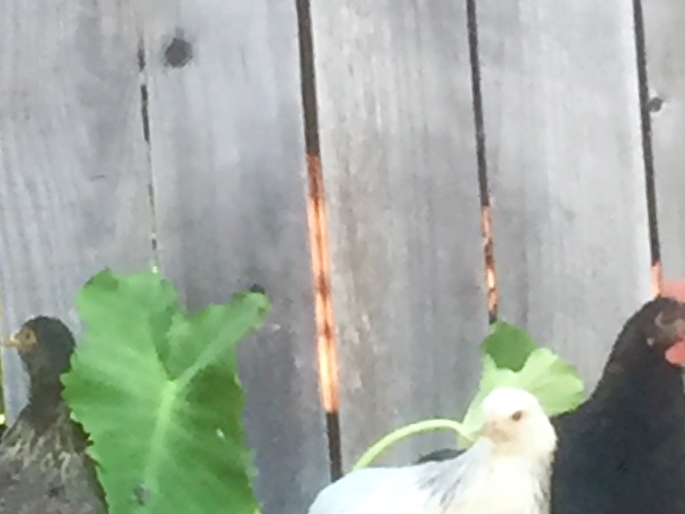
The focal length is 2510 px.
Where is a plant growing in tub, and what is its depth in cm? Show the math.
Location: (197, 424)
Endpoints: (89, 437), (580, 384)
Size in the image = sqrt((580 - 89)^2 + (437 - 384)^2) = 494 px
Physical size ≈ 38.2 cm
Distance = focal length * physical size / size in the image = 2510 * 38.2 / 494 = 194.1 cm
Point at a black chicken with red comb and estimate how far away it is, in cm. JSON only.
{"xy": [631, 473], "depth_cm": 203.1}
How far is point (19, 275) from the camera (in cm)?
231.2
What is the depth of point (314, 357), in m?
2.348
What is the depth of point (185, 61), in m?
2.341
